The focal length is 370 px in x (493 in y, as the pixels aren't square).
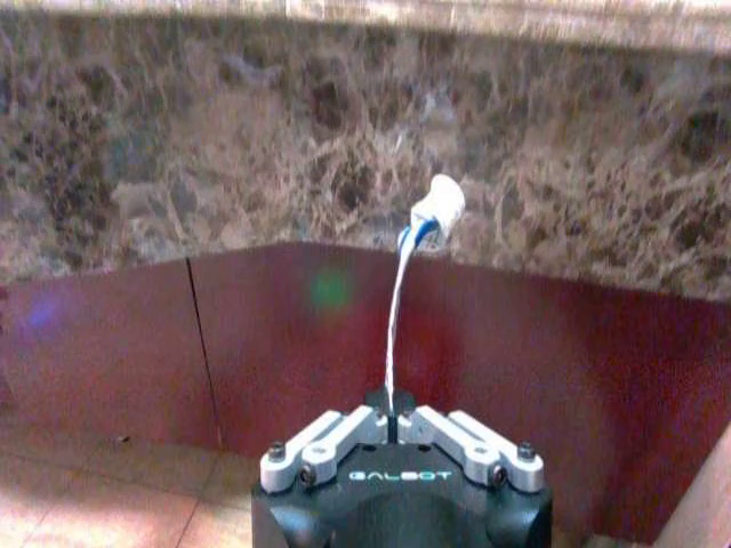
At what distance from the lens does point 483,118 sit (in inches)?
13.28

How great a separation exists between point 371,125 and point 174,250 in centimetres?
24.7

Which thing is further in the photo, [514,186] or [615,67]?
[514,186]

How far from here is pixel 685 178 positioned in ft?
1.10

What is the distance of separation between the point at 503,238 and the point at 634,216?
0.12m

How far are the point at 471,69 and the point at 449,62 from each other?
0.064 ft

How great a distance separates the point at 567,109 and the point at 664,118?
0.08 meters

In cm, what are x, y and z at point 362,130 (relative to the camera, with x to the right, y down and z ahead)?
(-0.7, -10.9, 35.4)

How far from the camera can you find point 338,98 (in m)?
0.34

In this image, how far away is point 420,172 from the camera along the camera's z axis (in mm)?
368

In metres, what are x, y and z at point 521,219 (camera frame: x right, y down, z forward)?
(0.154, -0.048, 0.377)

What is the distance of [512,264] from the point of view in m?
0.40

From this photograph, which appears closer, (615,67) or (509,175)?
(615,67)

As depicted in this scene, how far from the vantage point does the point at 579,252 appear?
38.4 centimetres

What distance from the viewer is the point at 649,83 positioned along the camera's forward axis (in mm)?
307

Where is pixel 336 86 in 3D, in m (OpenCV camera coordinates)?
(-0.031, -0.135, 0.339)

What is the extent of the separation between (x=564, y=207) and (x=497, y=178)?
7.1 centimetres

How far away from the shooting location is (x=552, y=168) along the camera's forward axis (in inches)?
13.75

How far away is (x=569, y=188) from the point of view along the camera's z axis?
1.167 feet

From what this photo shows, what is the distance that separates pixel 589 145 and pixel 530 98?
6.6 centimetres
